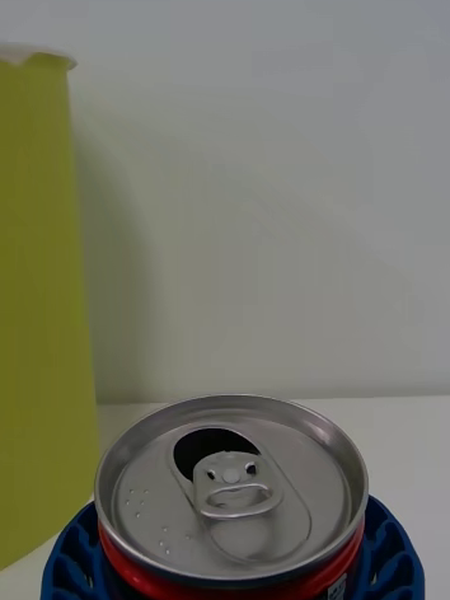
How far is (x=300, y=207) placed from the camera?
1.054 feet

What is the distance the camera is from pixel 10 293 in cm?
20.5

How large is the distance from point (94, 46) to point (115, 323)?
177 millimetres

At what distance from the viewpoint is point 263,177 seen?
31.6cm

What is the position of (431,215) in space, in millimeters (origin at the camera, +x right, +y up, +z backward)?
(130, 53, -316)

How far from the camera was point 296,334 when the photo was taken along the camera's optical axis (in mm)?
356

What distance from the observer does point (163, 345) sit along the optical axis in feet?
1.200

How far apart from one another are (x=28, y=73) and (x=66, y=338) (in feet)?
0.375

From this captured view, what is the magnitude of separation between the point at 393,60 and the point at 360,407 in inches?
8.81

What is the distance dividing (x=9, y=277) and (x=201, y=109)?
0.163 meters

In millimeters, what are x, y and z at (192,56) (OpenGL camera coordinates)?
(-19, 139, -293)

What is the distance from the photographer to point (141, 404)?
38.2cm

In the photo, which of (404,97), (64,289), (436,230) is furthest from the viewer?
(436,230)

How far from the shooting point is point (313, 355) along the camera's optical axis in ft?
1.184

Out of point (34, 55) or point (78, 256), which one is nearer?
point (34, 55)

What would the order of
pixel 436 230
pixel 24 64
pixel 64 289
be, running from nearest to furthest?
1. pixel 24 64
2. pixel 64 289
3. pixel 436 230

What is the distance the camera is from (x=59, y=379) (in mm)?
238

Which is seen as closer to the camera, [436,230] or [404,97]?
[404,97]

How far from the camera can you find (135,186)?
0.324 metres

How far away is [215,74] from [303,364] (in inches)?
7.91

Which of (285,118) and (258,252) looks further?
(258,252)

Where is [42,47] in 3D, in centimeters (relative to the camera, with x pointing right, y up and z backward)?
(-10.6, 14.7, -29.7)

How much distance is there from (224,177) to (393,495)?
0.702 ft
